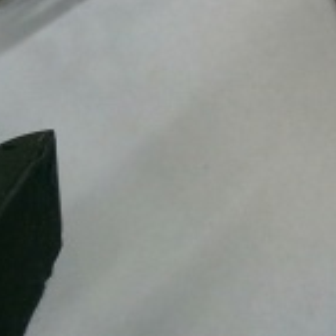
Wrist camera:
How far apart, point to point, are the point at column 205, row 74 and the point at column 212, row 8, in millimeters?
37

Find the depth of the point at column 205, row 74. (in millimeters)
221

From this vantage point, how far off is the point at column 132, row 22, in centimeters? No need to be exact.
23

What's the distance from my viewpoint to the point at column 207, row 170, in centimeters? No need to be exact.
20

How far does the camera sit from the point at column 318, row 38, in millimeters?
233

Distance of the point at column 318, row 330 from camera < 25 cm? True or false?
True.

